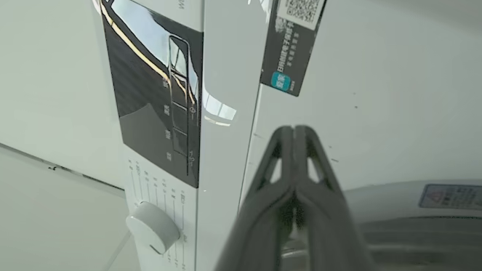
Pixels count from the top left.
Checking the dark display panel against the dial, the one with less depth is the dark display panel.
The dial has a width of 5.3 cm.
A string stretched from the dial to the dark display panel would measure 17.5 cm.
